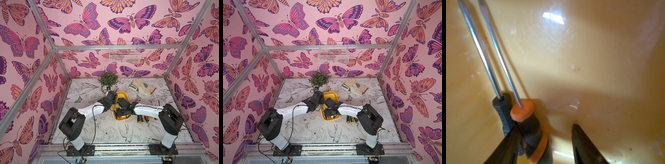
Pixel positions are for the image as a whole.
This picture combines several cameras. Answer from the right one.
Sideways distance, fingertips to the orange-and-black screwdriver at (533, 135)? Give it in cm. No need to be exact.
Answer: left: 1 centimetre
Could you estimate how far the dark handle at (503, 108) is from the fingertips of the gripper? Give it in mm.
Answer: around 44 millimetres
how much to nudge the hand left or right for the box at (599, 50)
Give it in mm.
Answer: right: 32 millimetres
